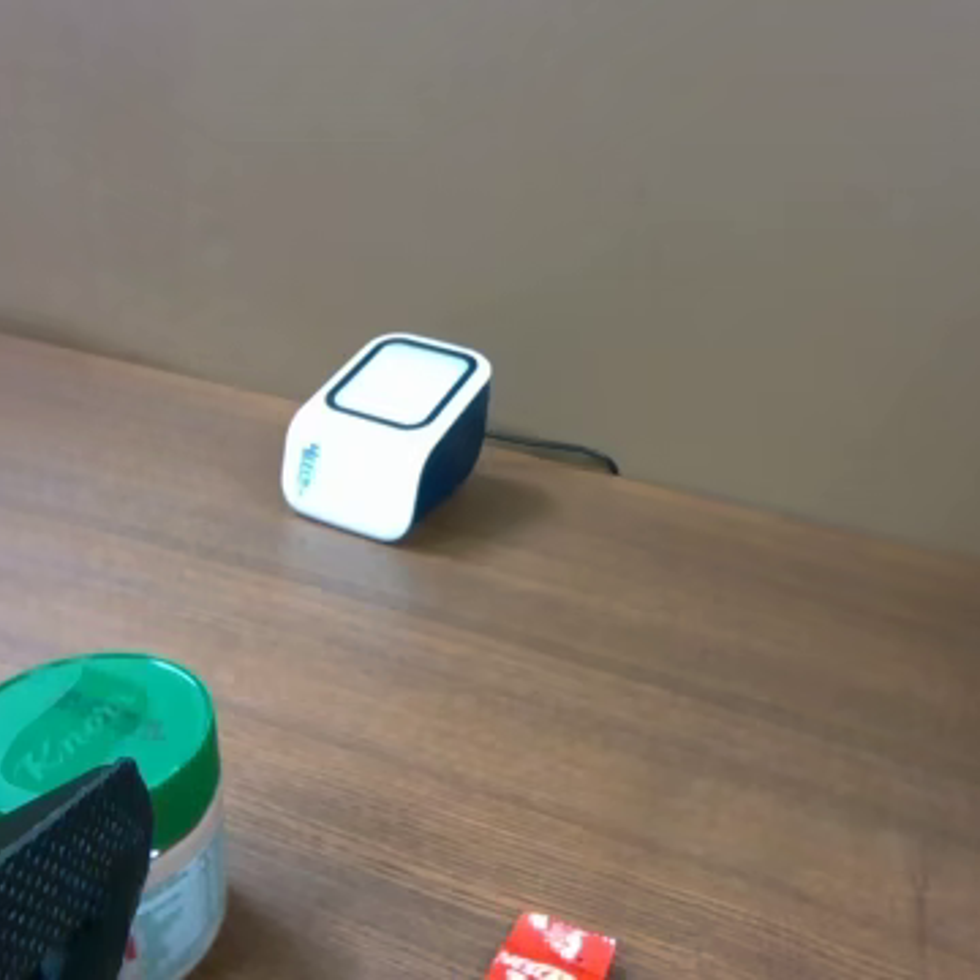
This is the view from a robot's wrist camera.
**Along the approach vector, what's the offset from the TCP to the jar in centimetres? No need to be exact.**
13

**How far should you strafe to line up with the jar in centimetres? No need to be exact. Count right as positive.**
-13

